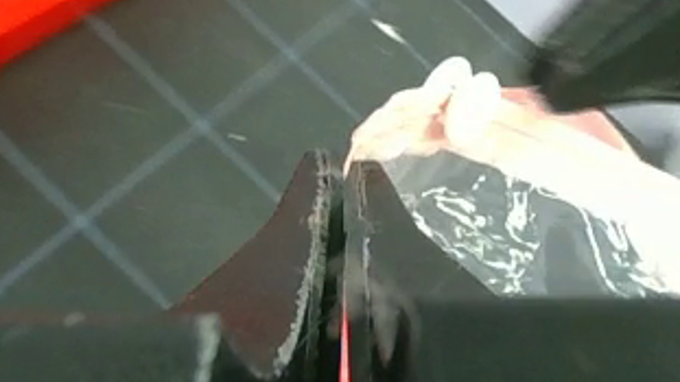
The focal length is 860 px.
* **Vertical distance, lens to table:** 39 cm
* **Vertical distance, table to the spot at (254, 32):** 0 cm
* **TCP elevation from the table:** 29 cm
